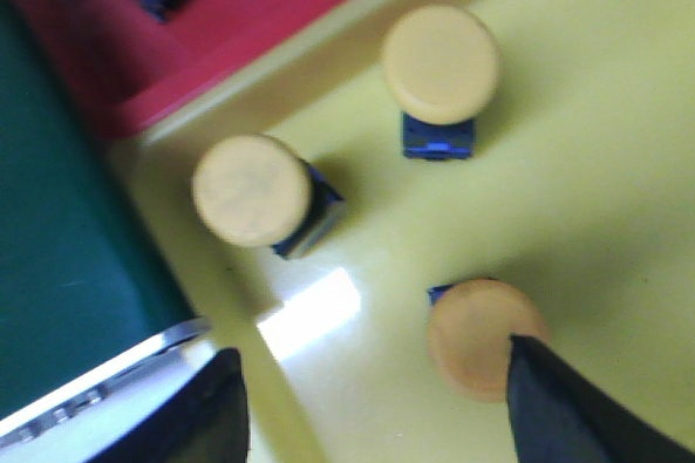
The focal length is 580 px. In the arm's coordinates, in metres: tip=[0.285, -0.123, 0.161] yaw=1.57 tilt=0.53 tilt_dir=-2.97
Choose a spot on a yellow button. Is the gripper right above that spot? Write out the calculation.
Yellow button: pixel (441, 56)
Going straight down, the gripper lands at: (418, 354)
Gap right in the image ≈ 0.015 m
Gap up in the image ≈ 0.097 m
Image right, in the arm's axes = (cos(yaw), sin(yaw)) = (cos(1.57), sin(1.57)) = (0.001, 1.000)
Image up, in the arm's axes = (-sin(yaw), cos(yaw)) = (-1.000, 0.001)
Move = gap right × image right + gap up × image up = 0.015 × (0.001, 1.000) + 0.097 × (-1.000, 0.001) = (-0.097, 0.015) m
New position = tip + move = (0.285, -0.123) + (-0.097, 0.015) = (0.188, -0.108) m
Distance to move = √((-0.097)² + 0.015²) = 0.098 m
Lined up (within 0.02 m)? 0.098 ≥ 0.02, so no
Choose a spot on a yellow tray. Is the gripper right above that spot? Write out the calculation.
Yellow tray: pixel (600, 197)
Going straight down, the gripper lands at: (418, 354)
Gap right in the image ≈ 0.082 m
Gap up in the image ≈ 0.065 m
Image right, in the arm's axes = (cos(yaw), sin(yaw)) = (cos(1.57), sin(1.57)) = (0.001, 1.000)
Image up, in the arm's axes = (-sin(yaw), cos(yaw)) = (-1.000, 0.001)
Move = gap right × image right + gap up × image up = 0.082 × (0.001, 1.000) + 0.065 × (-1.000, 0.001) = (-0.065, 0.082) m
New position = tip + move = (0.285, -0.123) + (-0.065, 0.082) = (0.220, -0.041) m
Distance to move = √((-0.065)² + 0.082²) = 0.105 m
Lined up (within 0.02 m)? 0.105 ≥ 0.02, so no
